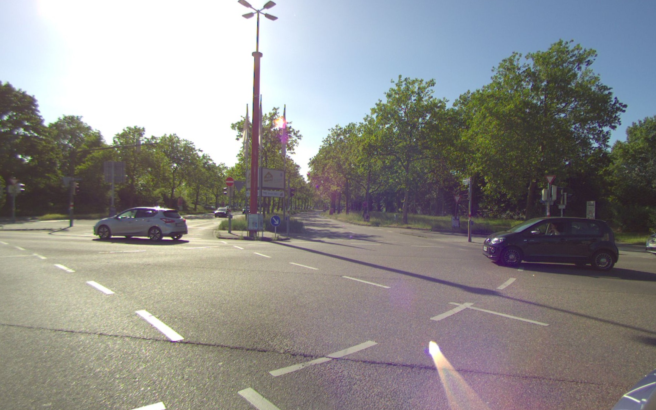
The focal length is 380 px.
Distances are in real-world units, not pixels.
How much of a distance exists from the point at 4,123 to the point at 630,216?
6325 centimetres

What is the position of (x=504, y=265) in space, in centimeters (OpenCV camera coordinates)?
(503, 164, 1058)

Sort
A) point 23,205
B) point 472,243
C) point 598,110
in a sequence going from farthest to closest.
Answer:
point 23,205 → point 598,110 → point 472,243

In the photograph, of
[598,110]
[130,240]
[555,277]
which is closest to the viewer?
[555,277]

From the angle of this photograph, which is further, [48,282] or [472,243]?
[472,243]

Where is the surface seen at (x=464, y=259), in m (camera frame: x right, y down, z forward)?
(4.24, 1.64, 11.64)

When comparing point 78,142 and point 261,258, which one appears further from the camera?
point 78,142

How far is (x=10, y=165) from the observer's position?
38.0m

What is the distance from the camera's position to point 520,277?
27.7 feet

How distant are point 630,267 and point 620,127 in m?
29.9

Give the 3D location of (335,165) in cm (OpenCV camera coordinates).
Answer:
(111, -526, 5204)

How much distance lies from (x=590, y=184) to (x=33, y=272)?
46.4 m

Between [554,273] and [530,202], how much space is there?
34.5 m

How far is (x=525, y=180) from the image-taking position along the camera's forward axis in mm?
34996

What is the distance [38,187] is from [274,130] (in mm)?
31212

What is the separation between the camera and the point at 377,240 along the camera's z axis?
18.7 metres

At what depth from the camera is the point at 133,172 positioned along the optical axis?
52.1 m

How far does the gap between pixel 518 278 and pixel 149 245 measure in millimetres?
12981

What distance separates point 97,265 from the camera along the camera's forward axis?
30.0ft

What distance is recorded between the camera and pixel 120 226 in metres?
17.6

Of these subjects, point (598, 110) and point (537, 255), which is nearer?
point (537, 255)

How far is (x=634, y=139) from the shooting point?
193 feet

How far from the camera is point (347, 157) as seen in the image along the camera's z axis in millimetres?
50425
